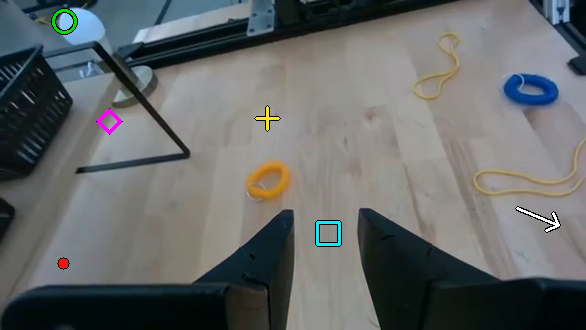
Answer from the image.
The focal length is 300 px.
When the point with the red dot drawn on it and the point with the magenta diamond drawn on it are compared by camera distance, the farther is the point with the magenta diamond drawn on it.
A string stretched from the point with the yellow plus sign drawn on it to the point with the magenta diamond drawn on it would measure 31 cm.
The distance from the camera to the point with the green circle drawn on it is 44 cm.
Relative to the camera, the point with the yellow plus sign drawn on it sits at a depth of 43 cm.
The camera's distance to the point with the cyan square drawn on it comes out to 31 cm.
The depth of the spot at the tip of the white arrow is 26 cm.
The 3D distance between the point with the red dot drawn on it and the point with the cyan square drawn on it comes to 34 cm.
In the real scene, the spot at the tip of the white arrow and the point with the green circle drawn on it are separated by 67 cm, point to point.
